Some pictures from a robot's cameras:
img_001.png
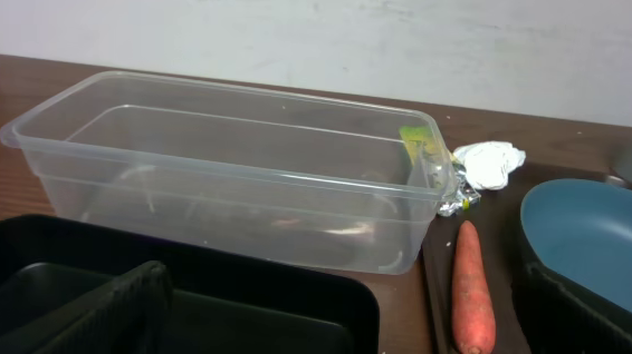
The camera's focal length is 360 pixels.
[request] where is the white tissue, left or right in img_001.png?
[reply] right
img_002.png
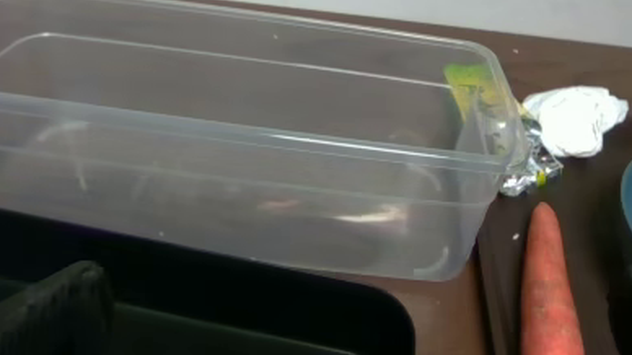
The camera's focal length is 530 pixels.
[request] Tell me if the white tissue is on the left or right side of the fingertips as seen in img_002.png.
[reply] right
